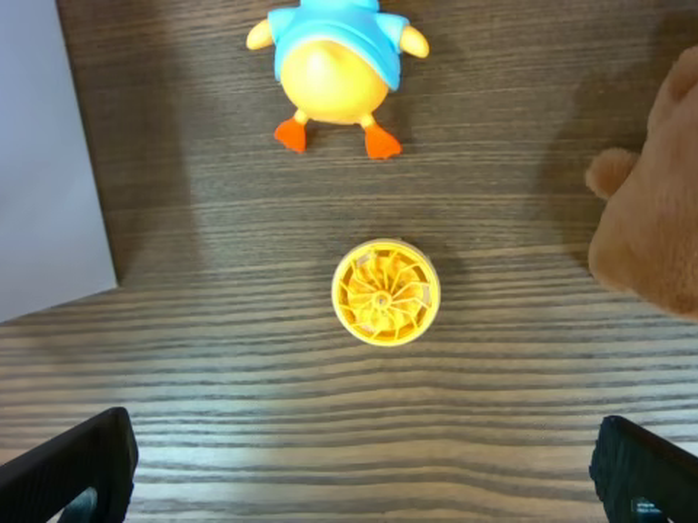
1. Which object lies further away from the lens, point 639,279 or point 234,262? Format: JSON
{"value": "point 234,262"}
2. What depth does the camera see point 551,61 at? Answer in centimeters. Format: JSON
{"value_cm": 21.6}
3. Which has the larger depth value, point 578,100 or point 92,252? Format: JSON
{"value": "point 92,252"}
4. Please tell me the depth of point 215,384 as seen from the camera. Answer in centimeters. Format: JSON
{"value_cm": 27.0}
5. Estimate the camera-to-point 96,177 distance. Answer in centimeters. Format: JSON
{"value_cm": 26.5}
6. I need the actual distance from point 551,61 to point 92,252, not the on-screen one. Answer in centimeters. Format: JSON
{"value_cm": 25.3}
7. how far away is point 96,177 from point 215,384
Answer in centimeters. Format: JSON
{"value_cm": 13.2}
